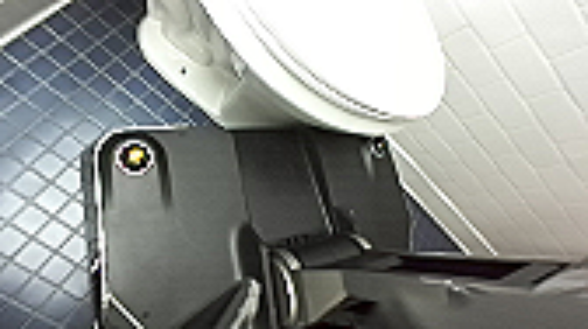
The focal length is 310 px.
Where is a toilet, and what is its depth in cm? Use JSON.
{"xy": [330, 64], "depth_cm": 49.3}
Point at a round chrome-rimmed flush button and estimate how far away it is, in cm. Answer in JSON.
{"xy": [134, 155], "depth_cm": 47.5}
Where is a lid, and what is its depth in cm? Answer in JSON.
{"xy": [355, 47], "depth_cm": 52.8}
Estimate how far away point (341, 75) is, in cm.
50.0
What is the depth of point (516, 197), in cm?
99.4
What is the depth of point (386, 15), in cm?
58.7
